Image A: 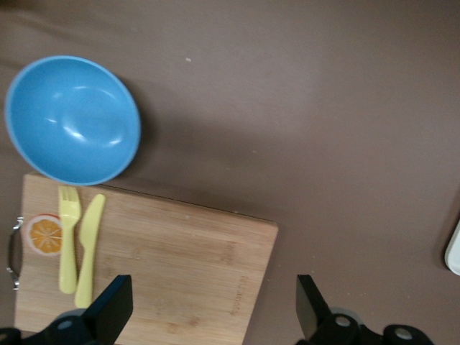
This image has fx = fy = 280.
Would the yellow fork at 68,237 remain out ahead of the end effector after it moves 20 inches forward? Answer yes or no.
no
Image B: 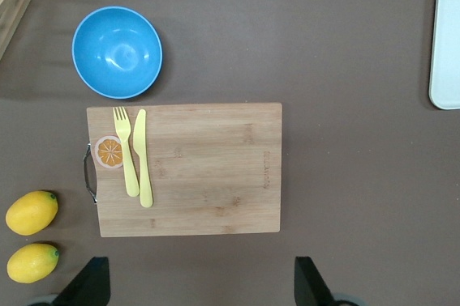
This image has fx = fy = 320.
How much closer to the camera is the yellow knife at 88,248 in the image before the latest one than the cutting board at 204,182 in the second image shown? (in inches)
7.5 inches
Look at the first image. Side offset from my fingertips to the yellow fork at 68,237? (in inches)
left: 8.0 inches
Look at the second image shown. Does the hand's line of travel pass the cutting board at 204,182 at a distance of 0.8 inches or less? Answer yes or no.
no
